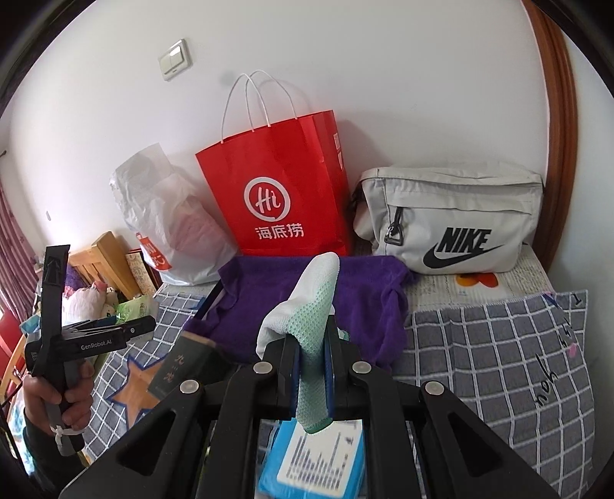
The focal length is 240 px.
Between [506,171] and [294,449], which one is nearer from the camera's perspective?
[294,449]

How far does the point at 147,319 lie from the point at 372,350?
0.276 metres

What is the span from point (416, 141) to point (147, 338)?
524mm

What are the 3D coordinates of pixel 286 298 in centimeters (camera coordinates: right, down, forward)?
(-4.4, 6.4, 40.9)

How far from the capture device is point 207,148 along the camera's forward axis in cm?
34.8

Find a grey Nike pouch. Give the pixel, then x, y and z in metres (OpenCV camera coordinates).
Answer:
[453,219], at (0.212, -0.063, 0.306)

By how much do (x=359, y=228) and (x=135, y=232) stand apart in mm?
462

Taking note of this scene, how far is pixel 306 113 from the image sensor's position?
1.261 ft

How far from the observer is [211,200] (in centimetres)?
54.6

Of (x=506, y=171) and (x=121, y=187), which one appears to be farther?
(x=121, y=187)

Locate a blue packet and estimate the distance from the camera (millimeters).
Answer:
[319, 461], 157 millimeters

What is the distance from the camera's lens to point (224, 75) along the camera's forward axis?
1.146 feet

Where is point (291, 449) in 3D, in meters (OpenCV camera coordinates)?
(-0.019, 0.177, 0.171)

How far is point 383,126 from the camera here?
0.370 metres

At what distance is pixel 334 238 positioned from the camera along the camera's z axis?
1.325 feet

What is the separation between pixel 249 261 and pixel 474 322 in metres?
0.428

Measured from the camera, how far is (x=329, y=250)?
423mm

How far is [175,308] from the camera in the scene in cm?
45.9

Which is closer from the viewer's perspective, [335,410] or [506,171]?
[335,410]
